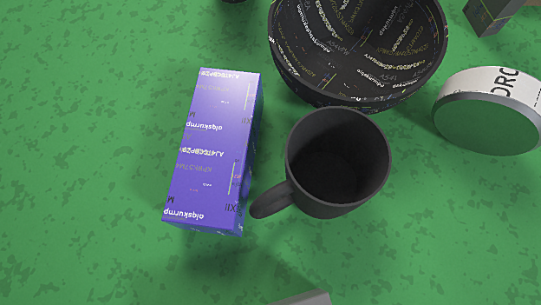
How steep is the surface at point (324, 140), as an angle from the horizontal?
Approximately 86°.

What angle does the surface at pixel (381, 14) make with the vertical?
Approximately 30°.

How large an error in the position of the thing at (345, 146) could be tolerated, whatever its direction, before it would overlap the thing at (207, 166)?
Approximately 0.3 in.

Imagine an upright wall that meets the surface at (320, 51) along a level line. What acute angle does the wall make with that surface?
Approximately 90°.

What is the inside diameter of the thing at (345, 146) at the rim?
Approximately 2.7 in.

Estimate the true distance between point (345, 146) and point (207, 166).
Approximately 4.7 in.

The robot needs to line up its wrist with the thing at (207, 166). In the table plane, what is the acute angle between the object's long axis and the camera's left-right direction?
Approximately 82°.

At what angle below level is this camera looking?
Approximately 70°.

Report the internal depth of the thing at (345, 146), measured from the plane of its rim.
Approximately 3.2 in.

